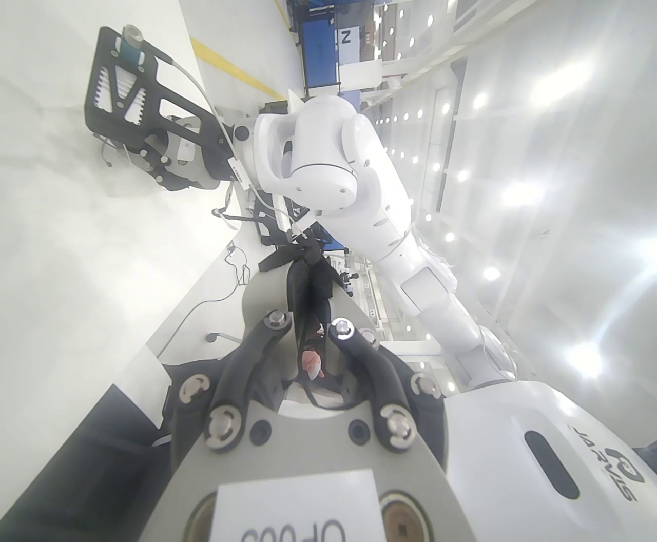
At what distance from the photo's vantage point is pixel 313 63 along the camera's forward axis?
4.614m

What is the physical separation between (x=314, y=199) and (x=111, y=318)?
0.887ft

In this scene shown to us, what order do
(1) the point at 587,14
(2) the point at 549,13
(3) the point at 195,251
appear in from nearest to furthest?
1. (3) the point at 195,251
2. (1) the point at 587,14
3. (2) the point at 549,13

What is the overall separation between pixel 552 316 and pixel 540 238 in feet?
3.824

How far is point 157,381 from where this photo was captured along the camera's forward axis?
70.2 cm

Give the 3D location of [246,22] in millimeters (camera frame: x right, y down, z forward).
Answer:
(-738, -2604, 2420)

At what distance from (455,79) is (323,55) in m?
2.676

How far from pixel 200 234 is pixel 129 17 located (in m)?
0.305

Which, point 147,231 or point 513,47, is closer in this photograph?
point 147,231

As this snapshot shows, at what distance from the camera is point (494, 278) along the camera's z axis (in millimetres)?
4210

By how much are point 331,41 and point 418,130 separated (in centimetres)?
272.7

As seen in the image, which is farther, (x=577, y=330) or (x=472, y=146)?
(x=472, y=146)

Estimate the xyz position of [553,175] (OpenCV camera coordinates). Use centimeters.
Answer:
(336.5, -132.5, 324.3)

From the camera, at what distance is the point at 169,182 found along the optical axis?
0.266 metres

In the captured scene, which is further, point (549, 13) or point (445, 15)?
point (445, 15)

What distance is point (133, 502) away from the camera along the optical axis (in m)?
0.474

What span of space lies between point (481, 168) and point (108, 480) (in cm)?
562.9

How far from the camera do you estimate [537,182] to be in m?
3.436

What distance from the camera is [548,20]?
312.6 centimetres

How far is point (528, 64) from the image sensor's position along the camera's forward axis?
3387 millimetres

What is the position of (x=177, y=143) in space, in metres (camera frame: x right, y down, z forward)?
(-0.149, -0.135, 0.246)

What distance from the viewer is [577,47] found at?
9.450ft

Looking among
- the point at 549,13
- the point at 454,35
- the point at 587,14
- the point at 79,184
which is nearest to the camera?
the point at 79,184
